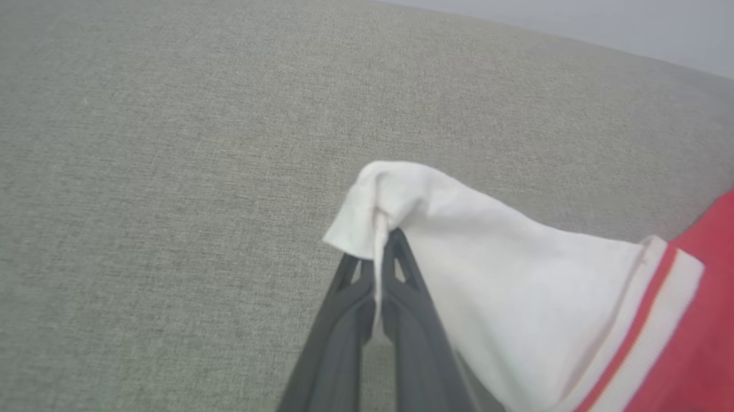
### Please tell me whether the spot at pixel (323, 270) or the white sleeve at pixel (508, 302) is farther from the camera.
The spot at pixel (323, 270)

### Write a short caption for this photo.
Gripper holding white and red fabric

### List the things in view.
A dark gripper, a piece of white and red fabric, and a grey textured surface are in view.

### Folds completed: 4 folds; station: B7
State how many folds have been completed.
4 folds

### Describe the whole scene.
A dark two-fingered gripper reaches in from the bottom of the view and pinches a piece of white fabric. The fabric has a red stripe near a seam and joins a red section at the right. Behind it is a plain grey textured surface, with a paler area at the top right.

### what is distance of the spot at pixel (58, 339) to the camera
0.144 metres

